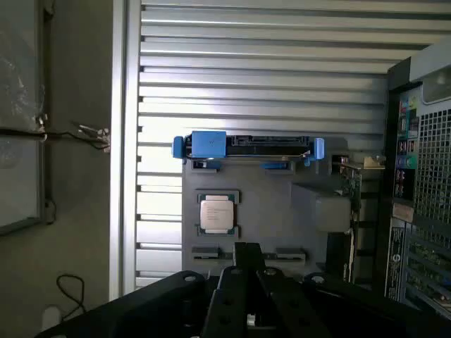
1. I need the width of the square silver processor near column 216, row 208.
1.7 inches
